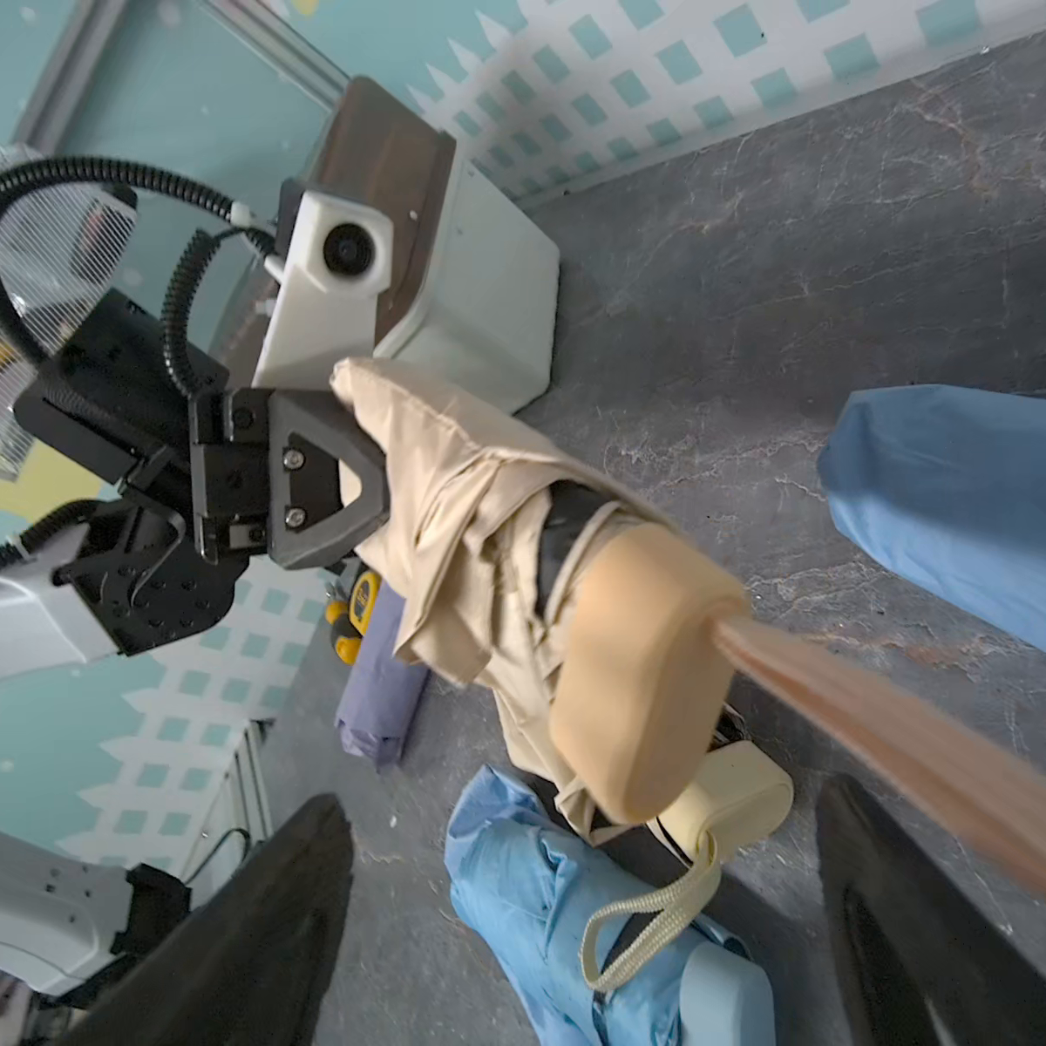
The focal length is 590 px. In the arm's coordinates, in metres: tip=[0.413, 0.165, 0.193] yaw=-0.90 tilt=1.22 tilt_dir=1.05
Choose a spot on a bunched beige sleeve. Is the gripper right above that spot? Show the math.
Bunched beige sleeve: at (454, 471)
Spot straight below the gripper: (955, 891)
Offset right in the image: about -0.024 m
Offset up in the image: about 0.074 m
Image right, in the arm's axes = (cos(yaw), sin(yaw)) = (cos(-0.90), sin(-0.90)) = (0.622, -0.783)
Image up, in the arm's axes = (-sin(yaw), cos(yaw)) = (0.783, 0.622)
Move = offset right * image right + offset up * image up = -0.024 * (0.622, -0.783) + 0.074 * (0.783, 0.622) = (0.043, 0.065) m
New position = tip + move = (0.413, 0.165) + (0.043, 0.065) = (0.456, 0.230) m
Length of the move = sqrt(0.043^2 + 0.065^2) = 0.078 m
Lined up (within 0.02 m)? 0.078 >= 0.02, so no
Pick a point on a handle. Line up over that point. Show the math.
Handle: at (634, 669)
Spot straight below the gripper: (955, 891)
Offset right in the image: about 0.011 m, ignoring height (the point only appears left of the landing spot because of the viewpoint)
Offset up in the image: about 0.024 m
Image right, in the arm's axes = (cos(yaw), sin(yaw)) = (cos(-0.90), sin(-0.90)) = (0.622, -0.783)
Image up, in the arm's axes = (-sin(yaw), cos(yaw)) = (0.783, 0.622)
Move = offset right * image right + offset up * image up = 0.011 * (0.622, -0.783) + 0.024 * (0.783, 0.622) = (0.026, 0.006) m
New position = tip + move = (0.413, 0.165) + (0.026, 0.006) = (0.439, 0.171) m
Length of the move = sqrt(0.026^2 + 0.006^2) = 0.027 m
Lined up before moving (within 0.02 m)? 0.027 >= 0.02, so no
